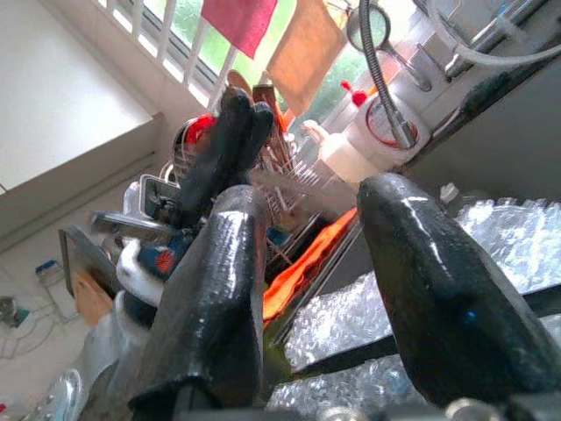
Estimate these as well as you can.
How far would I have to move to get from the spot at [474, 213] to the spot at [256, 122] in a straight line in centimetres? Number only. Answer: 13
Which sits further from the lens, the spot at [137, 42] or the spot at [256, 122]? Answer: spot at [137, 42]
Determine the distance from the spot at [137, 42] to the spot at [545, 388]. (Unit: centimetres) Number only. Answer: 103
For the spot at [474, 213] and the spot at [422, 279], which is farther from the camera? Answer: spot at [474, 213]
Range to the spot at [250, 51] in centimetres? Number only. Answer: 74
